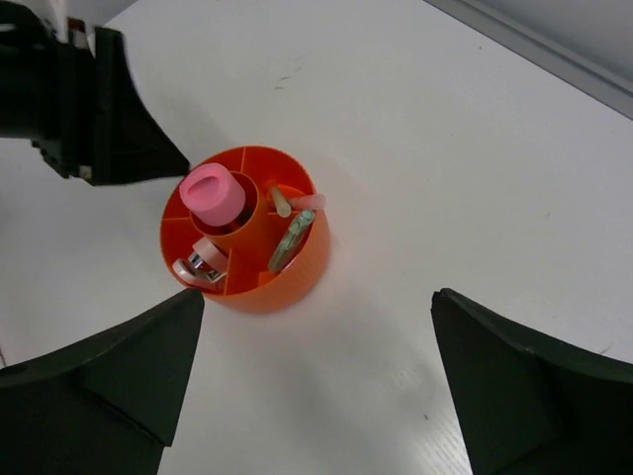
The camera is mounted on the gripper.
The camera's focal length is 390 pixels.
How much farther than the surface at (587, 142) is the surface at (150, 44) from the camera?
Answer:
Approx. 20.3 centimeters.
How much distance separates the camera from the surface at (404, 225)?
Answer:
Approx. 41.2 centimeters.
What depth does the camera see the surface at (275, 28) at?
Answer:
Approx. 56.7 centimeters.
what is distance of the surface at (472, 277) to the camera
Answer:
Approx. 37.8 centimeters.
